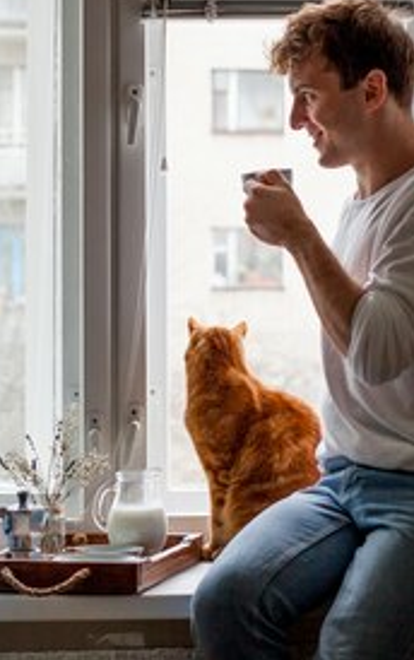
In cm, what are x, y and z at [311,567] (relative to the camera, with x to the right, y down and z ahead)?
(14, 31, 217)

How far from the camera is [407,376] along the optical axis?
7.35 feet

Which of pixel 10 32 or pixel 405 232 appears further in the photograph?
pixel 10 32

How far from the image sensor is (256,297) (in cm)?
263

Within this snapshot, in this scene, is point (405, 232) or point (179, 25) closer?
point (405, 232)

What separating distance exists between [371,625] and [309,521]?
0.20 meters

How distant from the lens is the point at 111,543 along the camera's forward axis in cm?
237

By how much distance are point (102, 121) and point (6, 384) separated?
1.42 feet

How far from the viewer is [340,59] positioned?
2.30 m

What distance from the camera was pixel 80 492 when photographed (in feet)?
8.39

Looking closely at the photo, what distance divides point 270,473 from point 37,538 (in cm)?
35

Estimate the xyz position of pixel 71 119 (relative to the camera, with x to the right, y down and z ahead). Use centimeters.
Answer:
(-21, -33, 259)

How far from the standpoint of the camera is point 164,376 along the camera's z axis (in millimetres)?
2593

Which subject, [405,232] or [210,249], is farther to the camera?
[210,249]

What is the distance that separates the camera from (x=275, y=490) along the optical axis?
240cm

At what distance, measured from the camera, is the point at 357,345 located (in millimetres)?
2140

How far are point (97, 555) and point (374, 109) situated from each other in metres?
0.72

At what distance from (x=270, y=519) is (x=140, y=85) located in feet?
2.38

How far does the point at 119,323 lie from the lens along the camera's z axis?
2.57m

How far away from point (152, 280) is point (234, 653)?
697 mm

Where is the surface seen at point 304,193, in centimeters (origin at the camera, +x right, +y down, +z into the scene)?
(15, -21, 262)
